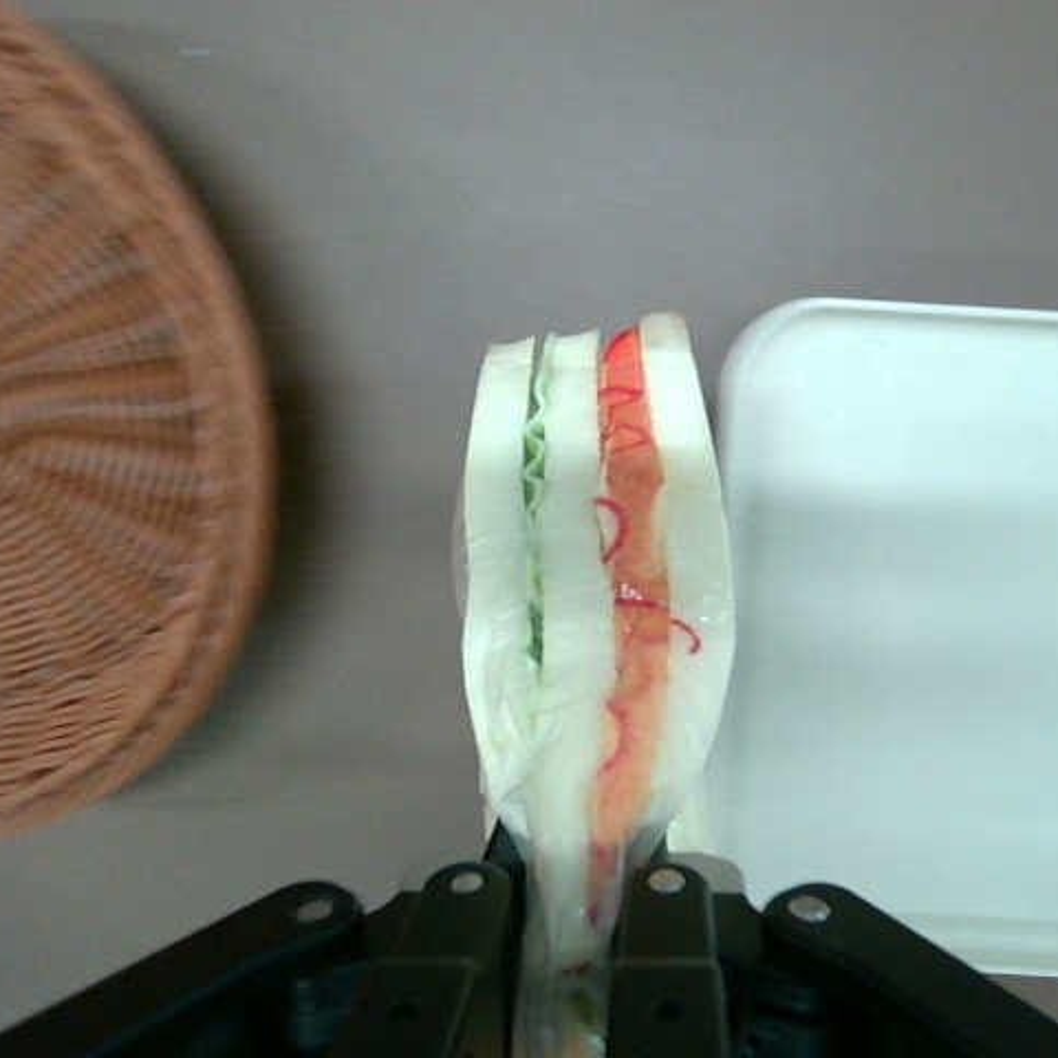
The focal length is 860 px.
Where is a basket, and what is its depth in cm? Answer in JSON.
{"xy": [109, 435], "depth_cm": 30.6}
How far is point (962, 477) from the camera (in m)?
0.32
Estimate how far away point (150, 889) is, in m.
0.36
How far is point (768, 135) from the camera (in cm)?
29.4
